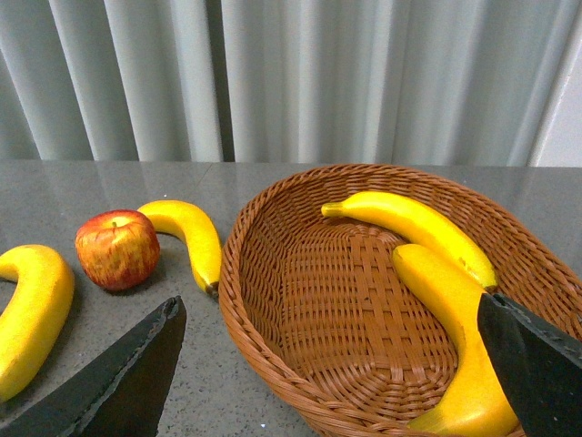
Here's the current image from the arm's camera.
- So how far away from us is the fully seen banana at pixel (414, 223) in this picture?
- Its depth is about 37.4 centimeters.
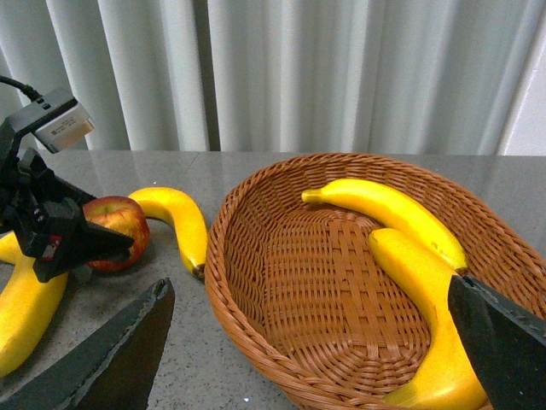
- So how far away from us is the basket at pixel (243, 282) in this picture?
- Its depth is about 28.7 centimeters.
